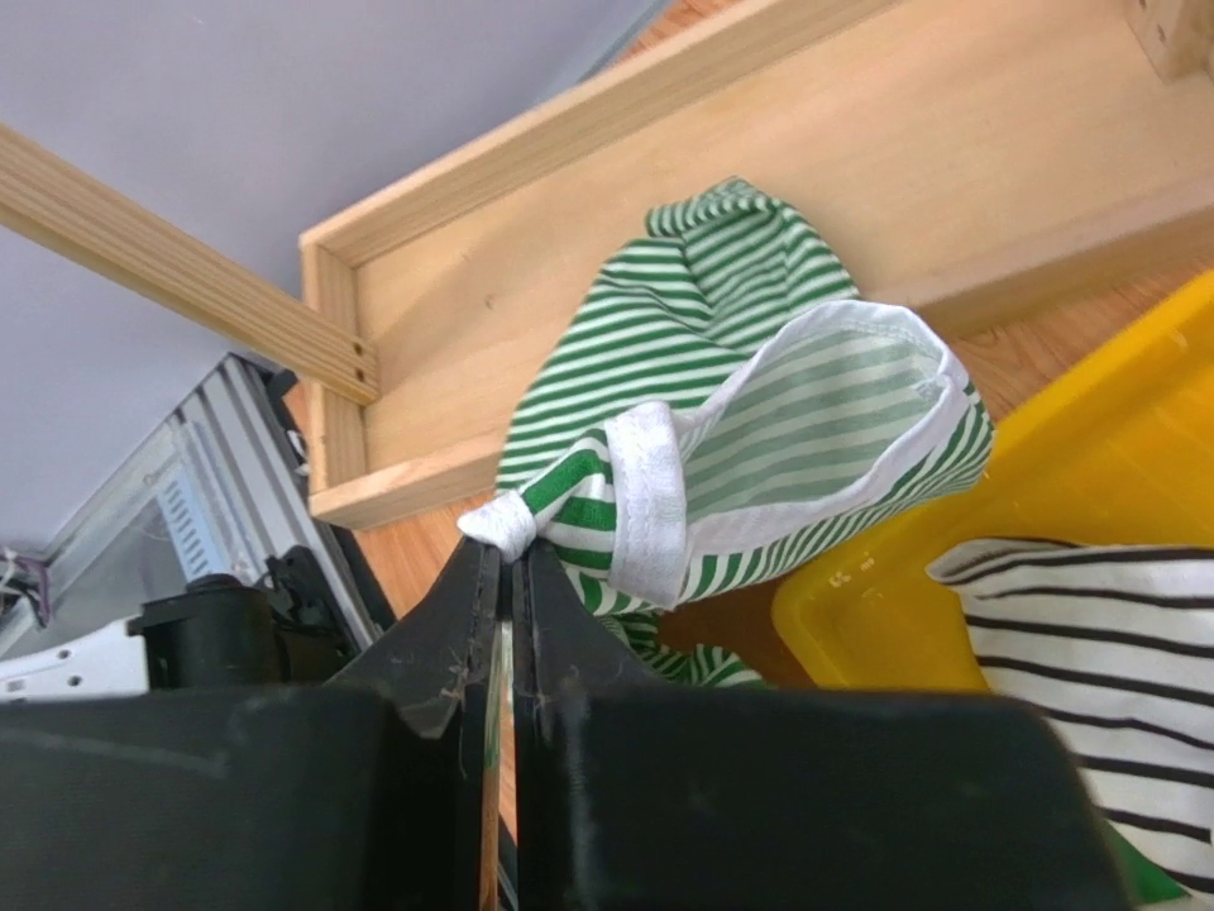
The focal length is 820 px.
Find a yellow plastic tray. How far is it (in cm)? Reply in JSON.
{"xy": [1167, 451], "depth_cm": 37.6}
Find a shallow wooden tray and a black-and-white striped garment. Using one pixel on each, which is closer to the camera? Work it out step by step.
Shallow wooden tray: at (1016, 147), depth ~ 44.2 cm
Black-and-white striped garment: at (1162, 647), depth ~ 31.2 cm
Comparison: 31.2 < 44.2
Answer: black-and-white striped garment
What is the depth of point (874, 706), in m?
0.034
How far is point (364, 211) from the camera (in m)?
0.619
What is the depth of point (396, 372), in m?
0.621
